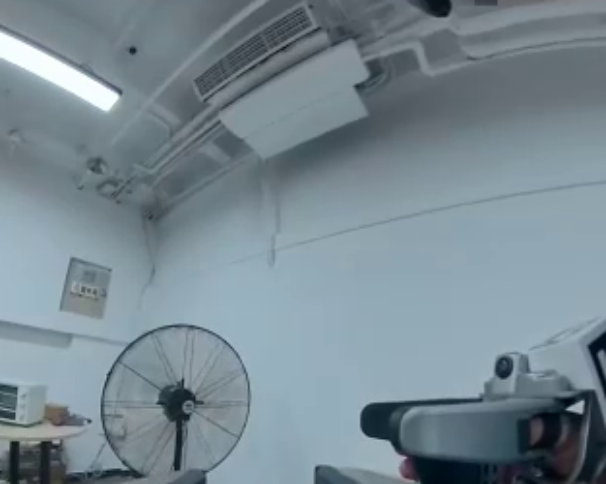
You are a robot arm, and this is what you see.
- So how far away from us is the surface at x=322, y=453 in this picture in m?
- approximately 1.39m
- Which object lies further away from the lens, the surface at x=109, y=117 or the surface at x=481, y=382?
- the surface at x=109, y=117
- Tell me which of the surface at x=45, y=237 and the surface at x=411, y=217 is more distant from the lens.
- the surface at x=45, y=237
- Give me the range from the camera to the surface at x=84, y=194. Report lengths in m.
- approximately 2.84m
